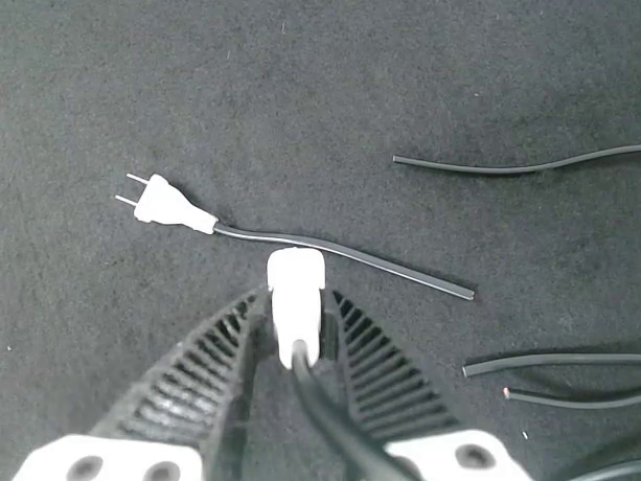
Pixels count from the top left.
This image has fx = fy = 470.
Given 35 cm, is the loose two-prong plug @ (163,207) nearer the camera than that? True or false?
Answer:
true
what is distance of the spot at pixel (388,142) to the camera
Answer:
22.3 cm
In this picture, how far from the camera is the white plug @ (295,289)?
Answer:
12.7 cm
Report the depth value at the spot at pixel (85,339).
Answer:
25.3 cm
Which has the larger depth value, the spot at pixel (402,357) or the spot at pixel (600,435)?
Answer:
the spot at pixel (600,435)
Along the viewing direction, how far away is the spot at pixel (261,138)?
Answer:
24.0 cm
